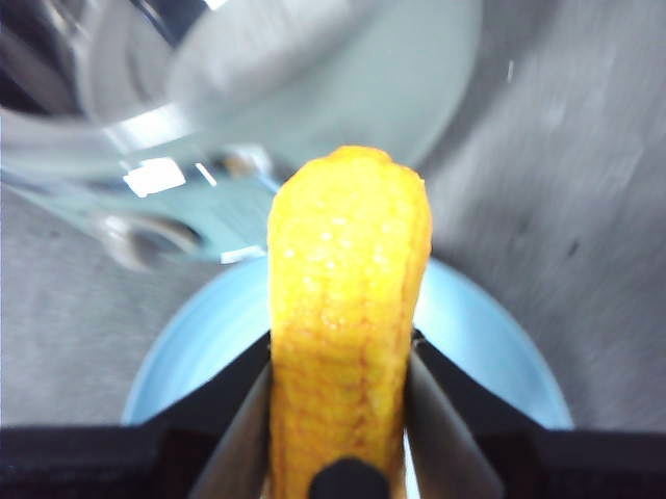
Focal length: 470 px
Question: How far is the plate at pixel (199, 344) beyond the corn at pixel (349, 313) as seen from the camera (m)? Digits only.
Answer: 0.150

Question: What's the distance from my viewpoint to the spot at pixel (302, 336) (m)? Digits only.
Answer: 0.095

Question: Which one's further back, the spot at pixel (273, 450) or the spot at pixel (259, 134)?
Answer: spot at pixel (259, 134)

